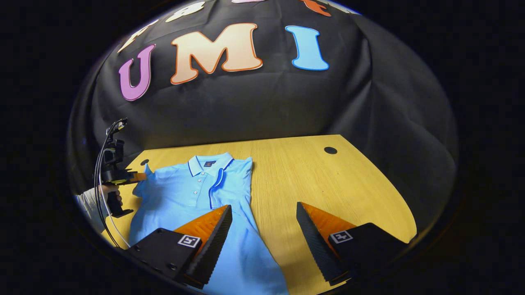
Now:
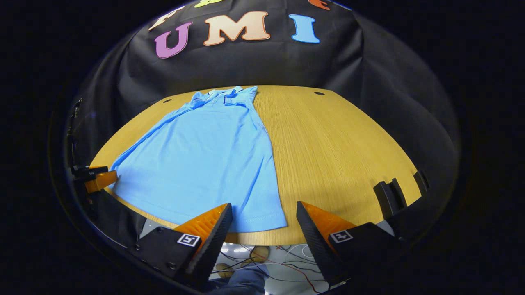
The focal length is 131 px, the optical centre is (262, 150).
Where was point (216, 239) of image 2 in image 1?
on the gripper
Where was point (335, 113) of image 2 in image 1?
[361, 202]
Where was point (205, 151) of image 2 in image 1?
out of view
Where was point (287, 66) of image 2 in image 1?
[288, 111]
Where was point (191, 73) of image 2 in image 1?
[164, 124]
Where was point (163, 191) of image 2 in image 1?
out of view
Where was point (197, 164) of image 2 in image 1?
out of view
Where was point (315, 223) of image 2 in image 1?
on the gripper
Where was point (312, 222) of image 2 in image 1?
on the gripper
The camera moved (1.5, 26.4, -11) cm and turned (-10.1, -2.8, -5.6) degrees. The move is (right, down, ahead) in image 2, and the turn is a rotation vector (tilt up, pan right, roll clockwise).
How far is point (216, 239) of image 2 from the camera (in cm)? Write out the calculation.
Match in image 1: it moves with the camera, so can't triangulate
Depth ≈ 7.7 cm
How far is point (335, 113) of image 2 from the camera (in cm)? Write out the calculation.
Match in image 1: (361, 202)
Lens distortion: too large to triangulate
Depth ≈ 35.7 cm
